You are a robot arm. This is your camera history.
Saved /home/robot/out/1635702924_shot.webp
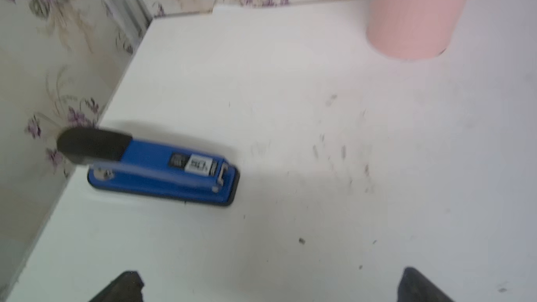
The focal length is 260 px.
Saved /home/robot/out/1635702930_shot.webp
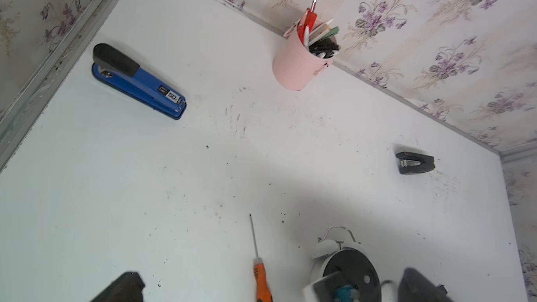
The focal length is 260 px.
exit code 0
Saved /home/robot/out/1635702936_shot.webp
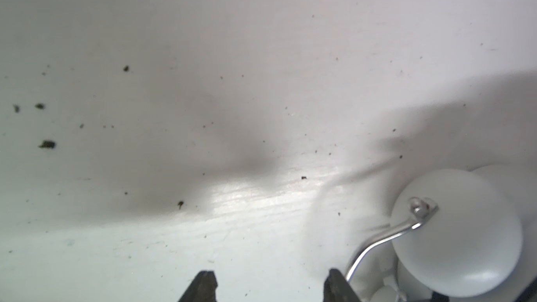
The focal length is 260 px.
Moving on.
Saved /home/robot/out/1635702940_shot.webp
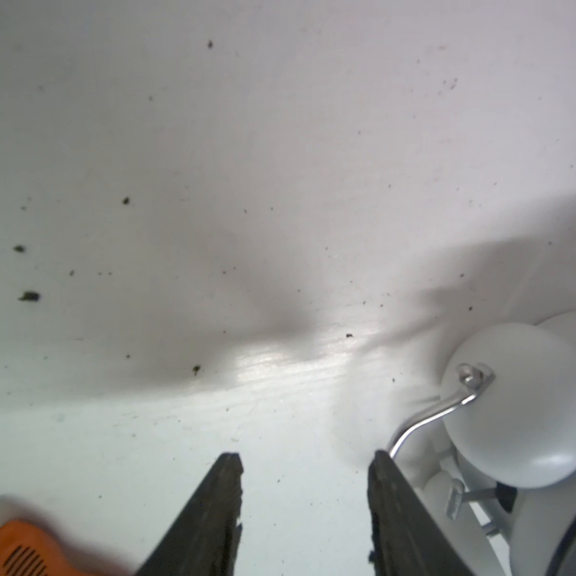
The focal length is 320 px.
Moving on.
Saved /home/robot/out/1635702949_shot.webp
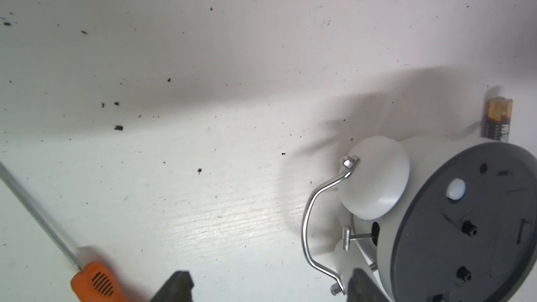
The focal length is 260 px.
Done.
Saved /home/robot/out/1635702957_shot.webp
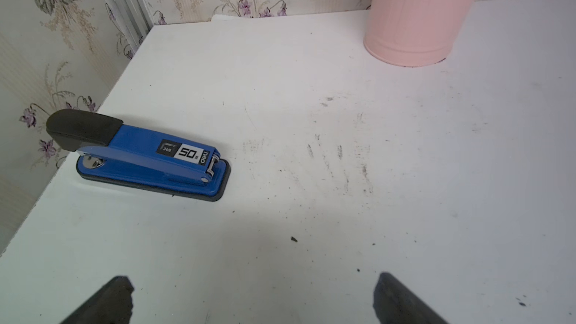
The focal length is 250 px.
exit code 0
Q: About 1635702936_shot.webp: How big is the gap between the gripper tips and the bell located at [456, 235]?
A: 75 millimetres
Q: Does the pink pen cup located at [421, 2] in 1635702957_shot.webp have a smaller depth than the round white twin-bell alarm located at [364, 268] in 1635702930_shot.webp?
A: yes
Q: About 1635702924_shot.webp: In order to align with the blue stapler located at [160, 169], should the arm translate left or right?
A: left
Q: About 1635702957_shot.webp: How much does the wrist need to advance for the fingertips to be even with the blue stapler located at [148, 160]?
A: 107 millimetres
